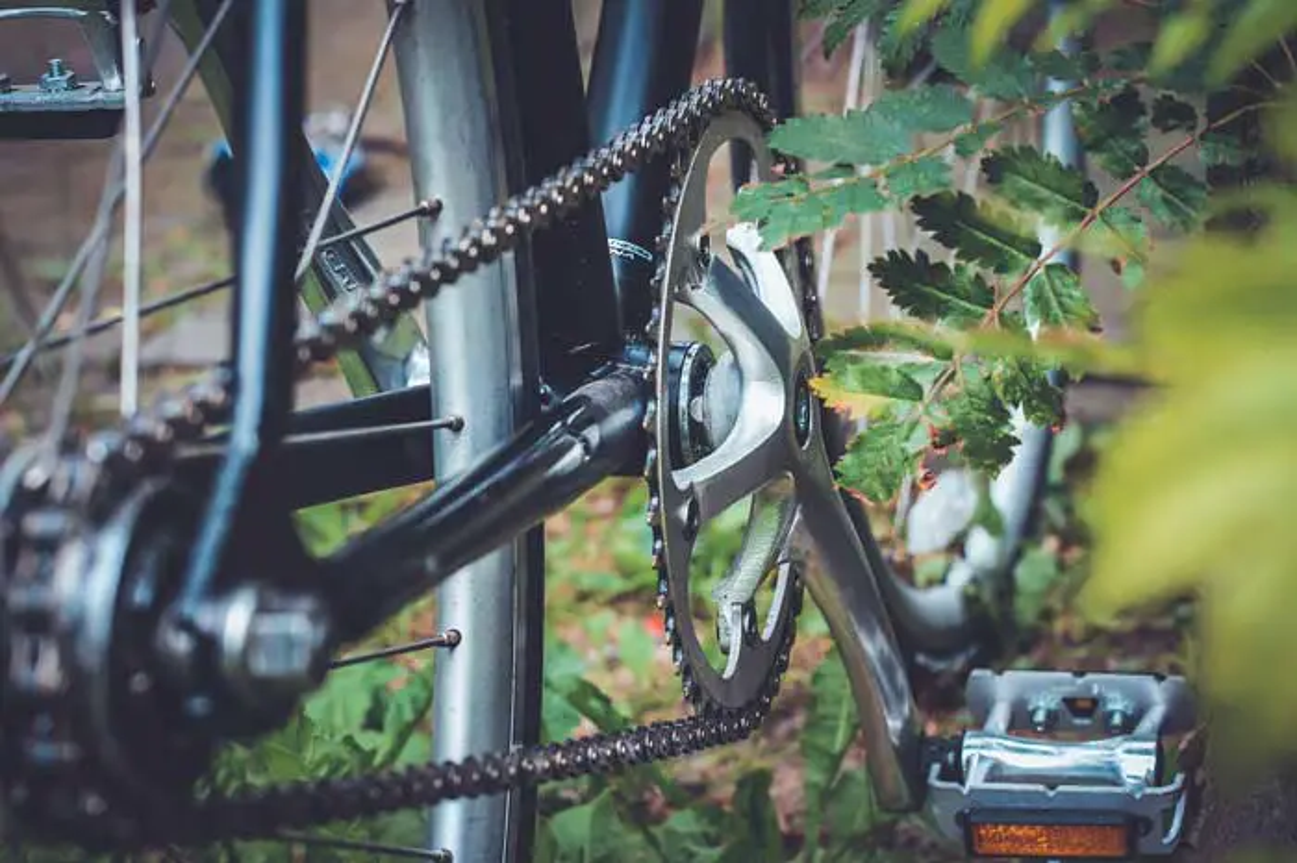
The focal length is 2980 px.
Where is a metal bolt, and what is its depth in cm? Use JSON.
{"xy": [273, 641], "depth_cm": 64.7}
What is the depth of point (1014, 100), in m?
0.78
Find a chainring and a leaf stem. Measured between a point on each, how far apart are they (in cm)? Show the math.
Chainring: pixel (740, 428), depth ≈ 90.3 cm
Leaf stem: pixel (953, 137), depth ≈ 78.8 cm
Gap in the image plane ≈ 9.3 cm
Depth gap = 90.3 - 78.8 = 11.5 cm
Straight-line distance = √(gap in the image plane² + depth gap²) = √(9.3² + 11.5²) = 14.8 cm
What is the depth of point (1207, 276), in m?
0.47
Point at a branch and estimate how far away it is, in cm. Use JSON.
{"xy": [1105, 206], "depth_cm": 79.3}
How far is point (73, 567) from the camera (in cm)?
62.5
